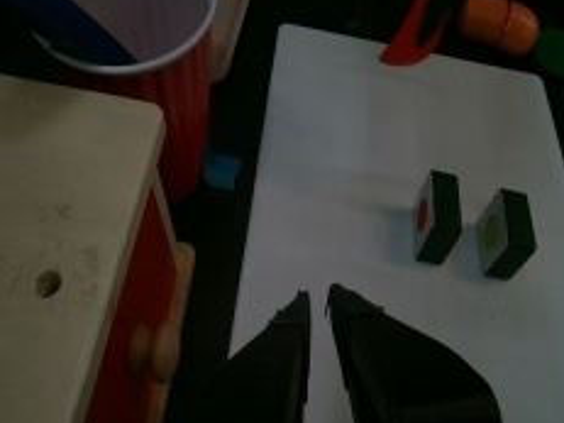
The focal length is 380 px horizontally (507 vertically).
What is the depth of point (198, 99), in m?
0.23
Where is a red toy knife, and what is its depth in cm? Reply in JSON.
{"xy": [421, 18], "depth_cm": 38.2}
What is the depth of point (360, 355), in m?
0.10
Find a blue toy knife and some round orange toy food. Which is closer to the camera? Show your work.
Blue toy knife: at (64, 28), depth: about 15.9 cm
Round orange toy food: at (501, 20), depth: about 35.4 cm
Depths: 15.9 < 35.4
Closer to the camera: blue toy knife
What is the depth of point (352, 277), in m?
0.26
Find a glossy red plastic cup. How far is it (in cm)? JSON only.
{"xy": [137, 28], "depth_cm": 25.4}
